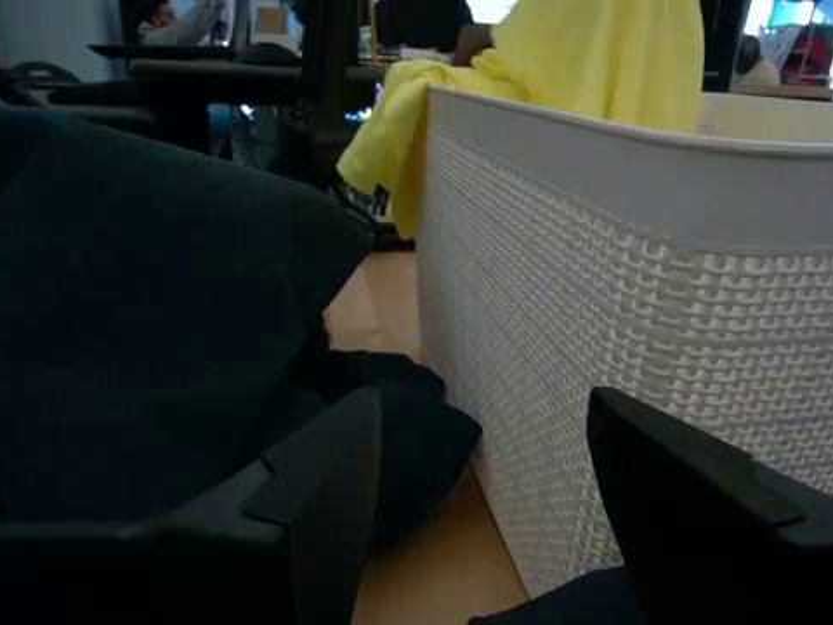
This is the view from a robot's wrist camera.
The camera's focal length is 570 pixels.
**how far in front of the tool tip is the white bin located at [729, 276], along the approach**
around 1.3 in

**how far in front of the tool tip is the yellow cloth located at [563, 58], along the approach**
around 9.6 in

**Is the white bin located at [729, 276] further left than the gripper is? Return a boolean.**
false

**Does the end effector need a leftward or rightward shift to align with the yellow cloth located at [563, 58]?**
right

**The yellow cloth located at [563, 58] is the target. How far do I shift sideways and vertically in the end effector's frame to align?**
right 2.5 in, then up 3.1 in

